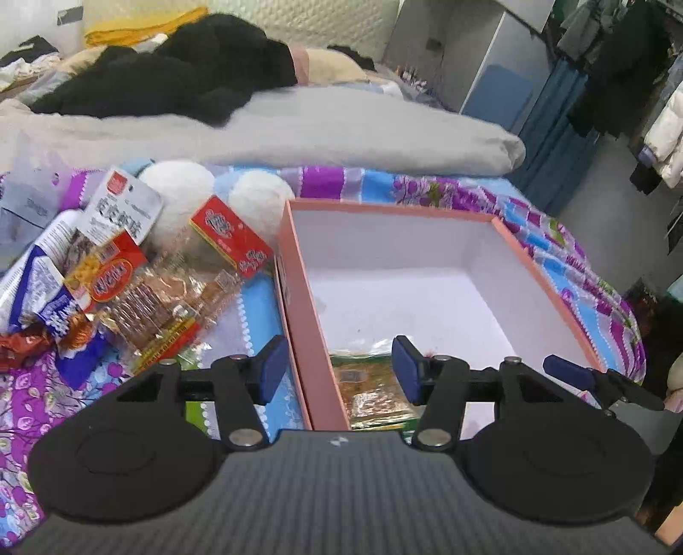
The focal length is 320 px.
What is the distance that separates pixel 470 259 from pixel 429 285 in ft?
0.317

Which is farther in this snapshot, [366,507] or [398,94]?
[398,94]

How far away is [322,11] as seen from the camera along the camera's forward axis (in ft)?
4.419

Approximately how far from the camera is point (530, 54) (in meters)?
1.462

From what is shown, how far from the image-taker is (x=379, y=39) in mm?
1594

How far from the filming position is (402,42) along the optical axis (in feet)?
5.422

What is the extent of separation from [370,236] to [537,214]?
0.645m

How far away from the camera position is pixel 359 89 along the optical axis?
3.113ft

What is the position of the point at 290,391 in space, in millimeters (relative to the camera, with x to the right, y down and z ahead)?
(-53, 126, 308)

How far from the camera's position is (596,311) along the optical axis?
21.84 inches

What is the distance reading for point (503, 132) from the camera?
0.955 m

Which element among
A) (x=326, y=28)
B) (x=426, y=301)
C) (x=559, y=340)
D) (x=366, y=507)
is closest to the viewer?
(x=366, y=507)

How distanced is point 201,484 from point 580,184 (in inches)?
103.39

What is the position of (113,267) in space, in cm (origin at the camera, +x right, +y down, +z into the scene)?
(-23.9, -0.1, 27.3)

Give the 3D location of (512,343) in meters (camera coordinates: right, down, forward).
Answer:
(0.263, 0.115, 0.432)

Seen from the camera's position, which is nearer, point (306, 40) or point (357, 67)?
point (357, 67)

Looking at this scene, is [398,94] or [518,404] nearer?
[518,404]

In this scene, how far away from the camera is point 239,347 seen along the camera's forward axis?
0.326 m

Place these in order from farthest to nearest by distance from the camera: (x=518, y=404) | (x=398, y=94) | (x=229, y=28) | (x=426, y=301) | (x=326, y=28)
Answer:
(x=326, y=28) > (x=398, y=94) > (x=229, y=28) > (x=426, y=301) > (x=518, y=404)

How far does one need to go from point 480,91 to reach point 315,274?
1.772 m

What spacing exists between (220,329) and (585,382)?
37.0 centimetres

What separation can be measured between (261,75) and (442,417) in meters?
0.865

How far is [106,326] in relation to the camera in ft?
0.840
